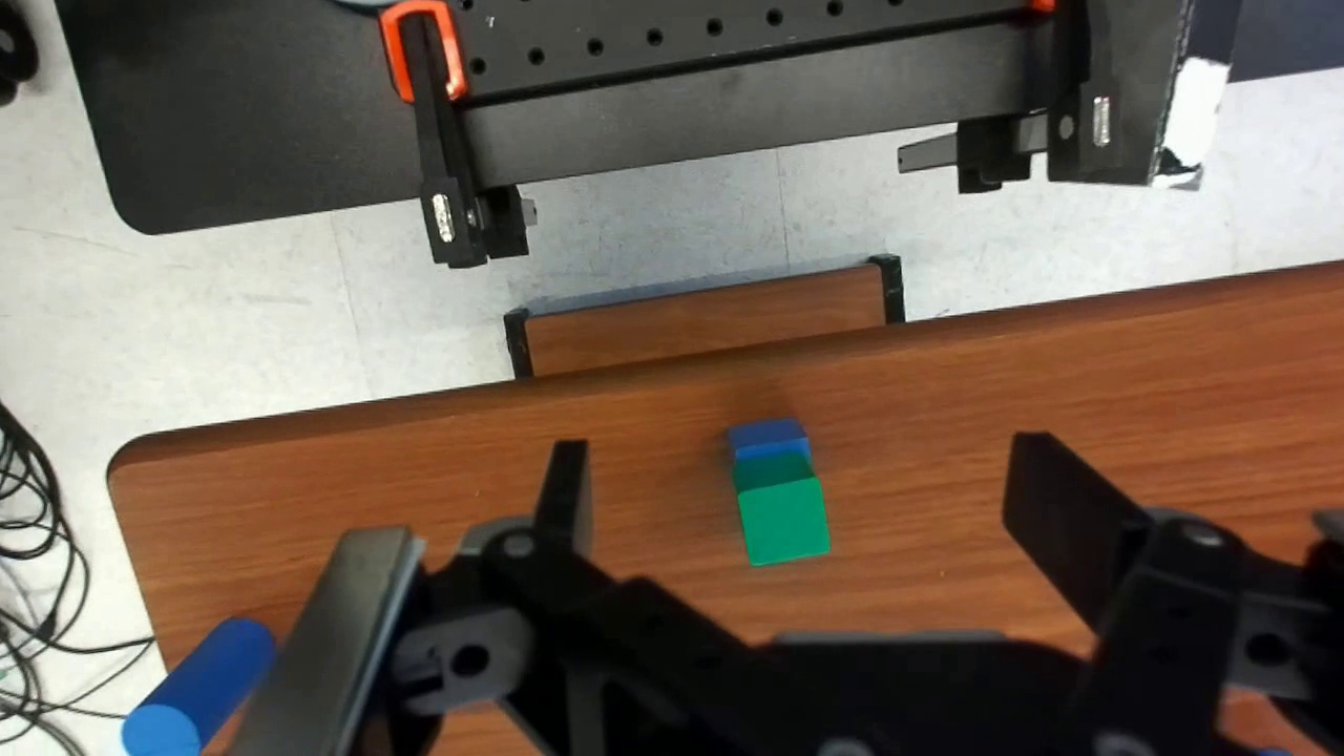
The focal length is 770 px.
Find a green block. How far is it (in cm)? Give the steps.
Location: (786, 521)
Edge pixels: (772, 455), (791, 560)
Span in the image = sqrt((791 - 772)**2 + (560 - 455)**2) = 107 px
True span ~ 4.0 cm
Distance = focal length * true span / span in the image = 770 * 4.0 / 107 = 28.8 cm
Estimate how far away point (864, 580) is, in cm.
34.6
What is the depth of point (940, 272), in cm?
107.4
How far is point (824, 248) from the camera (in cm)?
107.3
